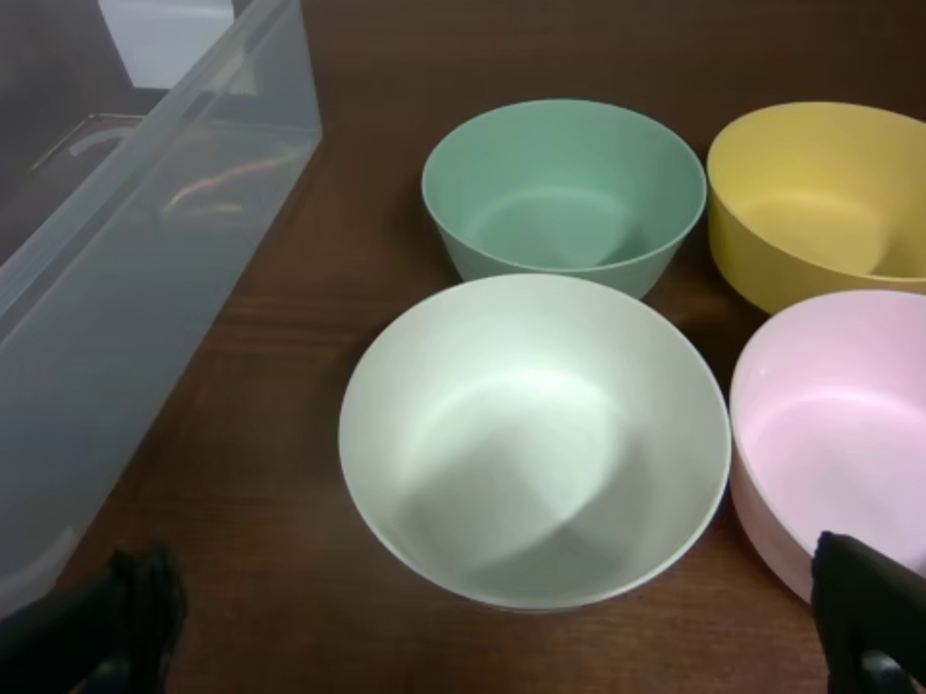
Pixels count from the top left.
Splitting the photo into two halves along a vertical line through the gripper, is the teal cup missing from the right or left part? left
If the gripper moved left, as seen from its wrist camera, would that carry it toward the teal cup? no
